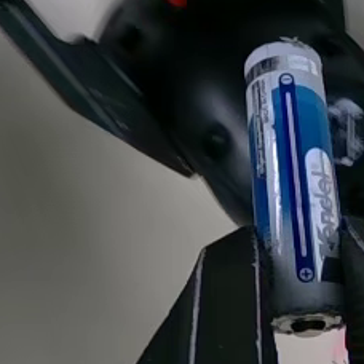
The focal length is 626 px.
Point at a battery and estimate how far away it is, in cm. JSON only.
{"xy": [292, 168], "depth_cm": 10.1}
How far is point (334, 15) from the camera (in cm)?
18.2
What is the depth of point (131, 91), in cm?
17.3
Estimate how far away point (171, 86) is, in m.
0.178
